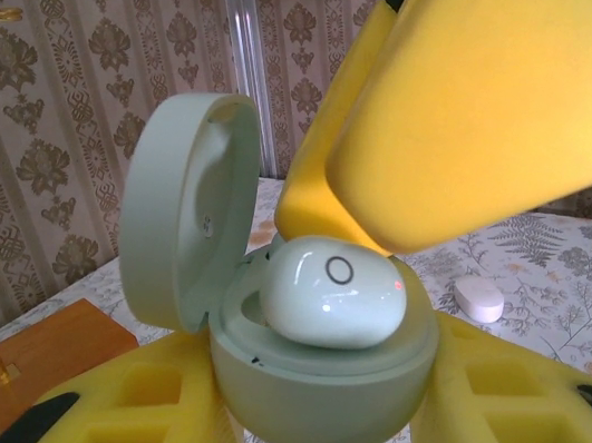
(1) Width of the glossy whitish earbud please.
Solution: 1.4cm
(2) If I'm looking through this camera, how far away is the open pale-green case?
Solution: 5.8cm
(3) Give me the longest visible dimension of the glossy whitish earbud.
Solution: 2.0cm
